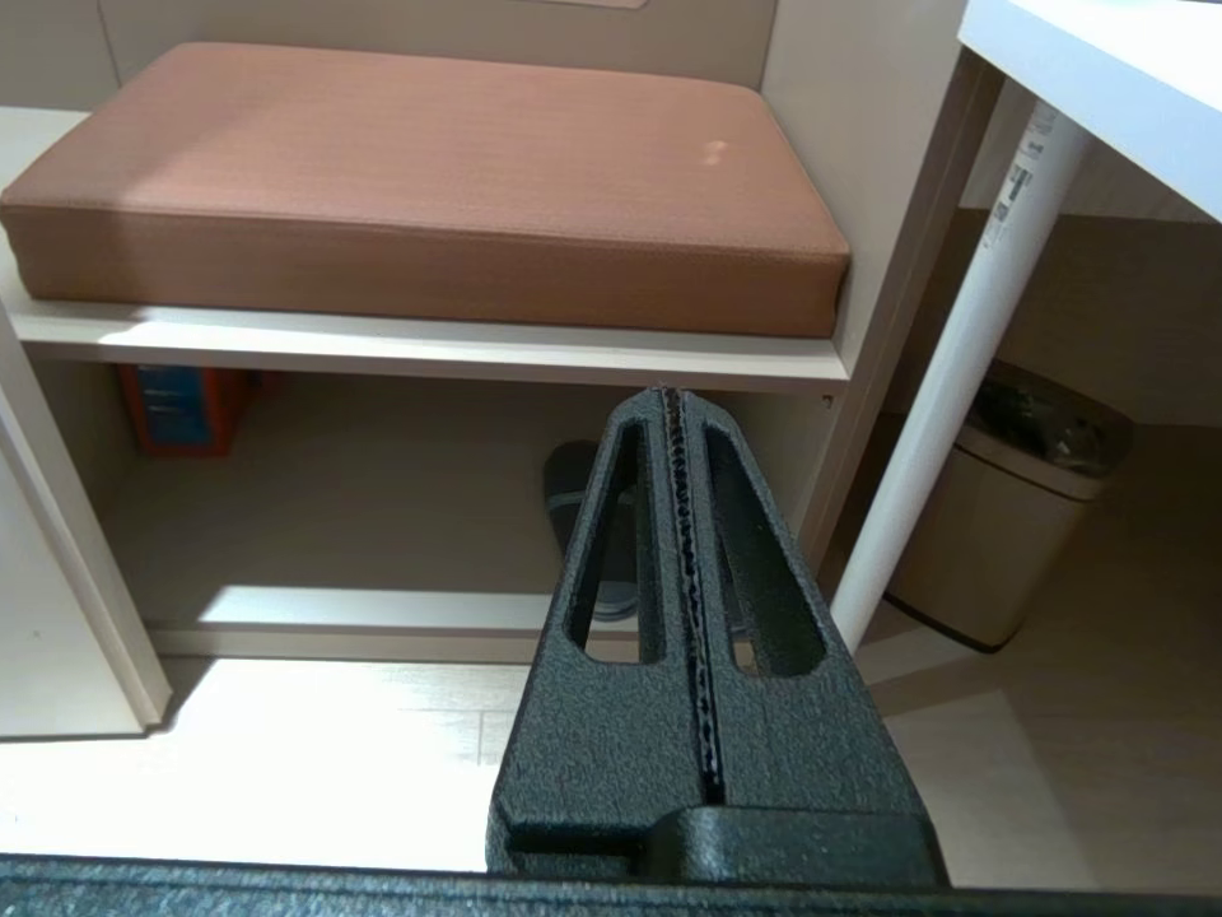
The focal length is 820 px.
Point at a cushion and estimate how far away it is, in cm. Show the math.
Location: (306, 180)
Opposite edges: (31, 166), (822, 205)
Size in pixels = √((822 − 31)² + (205 − 166)²) = 792 px
True size ≈ 64.9 cm
Depth = focal length × true size ÷ size in pixels = 820 × 64.9 ÷ 792 = 67.2 cm
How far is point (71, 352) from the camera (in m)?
0.636
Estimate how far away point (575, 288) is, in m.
0.673
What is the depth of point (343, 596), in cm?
90.8
